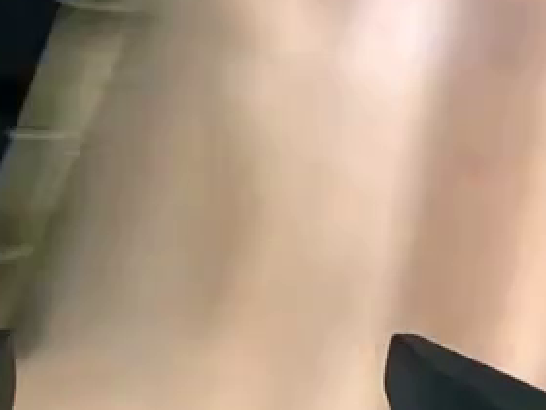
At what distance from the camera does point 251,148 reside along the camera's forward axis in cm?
25.8

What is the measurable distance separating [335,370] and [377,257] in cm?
4.7

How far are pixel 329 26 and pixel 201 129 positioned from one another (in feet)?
0.206

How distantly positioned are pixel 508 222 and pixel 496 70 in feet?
0.185

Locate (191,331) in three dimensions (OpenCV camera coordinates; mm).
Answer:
(-34, 52, 255)

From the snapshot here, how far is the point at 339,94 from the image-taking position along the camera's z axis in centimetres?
25.8

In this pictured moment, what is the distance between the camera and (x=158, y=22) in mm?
260

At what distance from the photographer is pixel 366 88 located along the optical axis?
10.17 inches

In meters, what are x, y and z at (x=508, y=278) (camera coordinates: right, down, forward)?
(0.086, 0.028, 0.255)

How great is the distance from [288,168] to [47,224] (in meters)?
0.103

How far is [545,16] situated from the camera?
0.259m

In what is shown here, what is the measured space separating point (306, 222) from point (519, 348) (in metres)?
0.092

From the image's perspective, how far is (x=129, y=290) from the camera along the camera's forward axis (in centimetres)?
25.6

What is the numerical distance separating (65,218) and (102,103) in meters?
0.050

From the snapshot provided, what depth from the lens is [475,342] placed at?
0.254m

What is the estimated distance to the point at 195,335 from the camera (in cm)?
25.5

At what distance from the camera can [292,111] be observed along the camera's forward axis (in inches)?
10.17

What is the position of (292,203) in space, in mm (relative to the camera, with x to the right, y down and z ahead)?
(6, 0, 257)
